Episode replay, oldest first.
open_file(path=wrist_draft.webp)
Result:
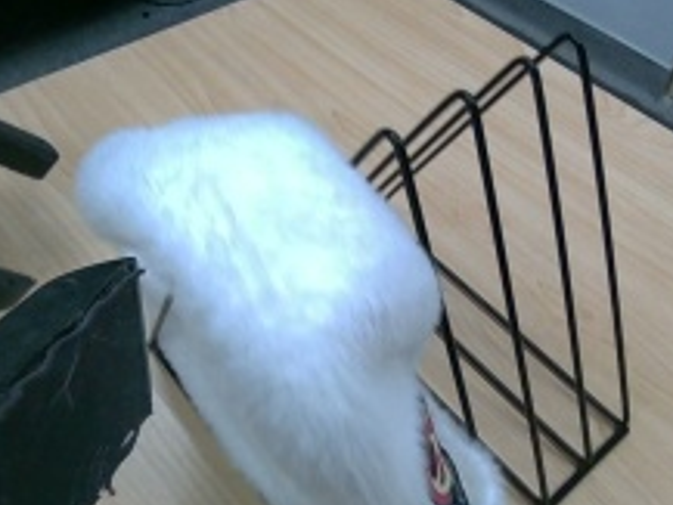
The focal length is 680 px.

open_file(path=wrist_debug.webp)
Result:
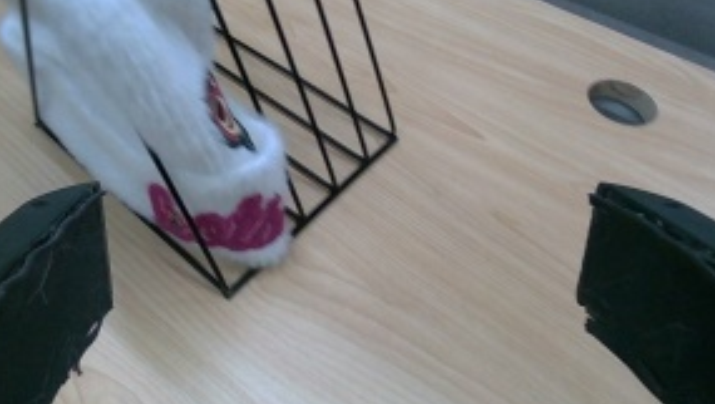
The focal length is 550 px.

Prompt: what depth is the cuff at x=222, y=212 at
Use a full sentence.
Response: The picture puts the cuff at x=222, y=212 at a depth of 0.265 meters.

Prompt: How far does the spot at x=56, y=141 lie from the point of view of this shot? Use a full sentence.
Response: The spot at x=56, y=141 lies at roughly 0.344 meters from the camera.

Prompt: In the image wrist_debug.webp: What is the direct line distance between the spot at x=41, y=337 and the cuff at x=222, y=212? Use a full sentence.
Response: The spot at x=41, y=337 and the cuff at x=222, y=212 are 0.200 meters apart.

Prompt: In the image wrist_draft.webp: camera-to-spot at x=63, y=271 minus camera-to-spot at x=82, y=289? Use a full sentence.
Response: How much farther the spot at x=63, y=271 is than the spot at x=82, y=289 from the camera: 0.312 meters.

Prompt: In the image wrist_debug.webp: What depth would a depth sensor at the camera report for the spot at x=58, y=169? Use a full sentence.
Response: The estimated depth of the spot at x=58, y=169 from the camera is 0.336 meters.

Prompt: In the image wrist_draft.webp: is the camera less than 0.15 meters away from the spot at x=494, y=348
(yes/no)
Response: no

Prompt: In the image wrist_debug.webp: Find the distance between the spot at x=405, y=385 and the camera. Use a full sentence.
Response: The camera sees the spot at x=405, y=385 at a depth of 0.281 meters.

